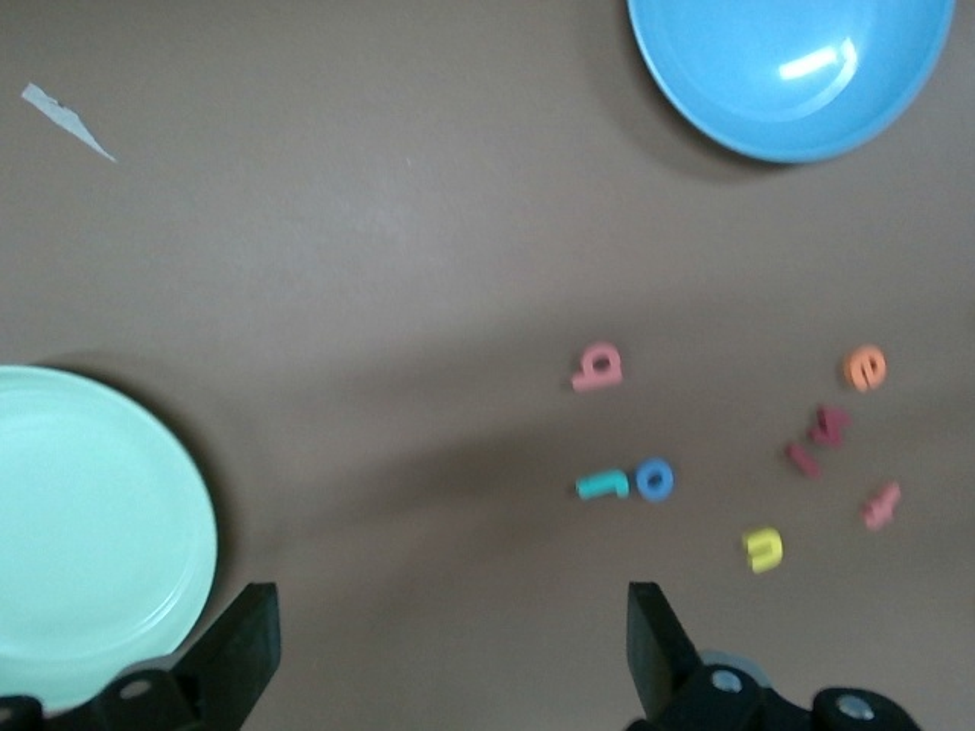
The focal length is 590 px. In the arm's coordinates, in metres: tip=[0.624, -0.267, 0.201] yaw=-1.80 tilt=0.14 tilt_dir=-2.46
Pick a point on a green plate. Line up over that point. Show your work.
Green plate: pixel (107, 510)
Going straight down, the gripper lands at: (437, 415)
Gap right in the picture: about -0.195 m
Gap up in the picture: about -0.045 m
Picture right, in the arm's axes = (cos(yaw), sin(yaw)) = (cos(-1.80), sin(-1.80)) = (-0.227, -0.974)
Picture up, in the arm's axes = (-sin(yaw), cos(yaw)) = (0.974, -0.227)
Move = gap right * picture right + gap up * picture up = -0.195 * (-0.227, -0.974) + (-0.045) * (0.974, -0.227) = (0.000, 0.200) m
New position = tip + move = (0.624, -0.267) + (0.000, 0.200) = (0.624, -0.067) m
Distance to move = sqrt(0.000^2 + 0.200^2) = 0.200 m
Already lined up (within 0.02 m)? 0.200 >= 0.02, so no
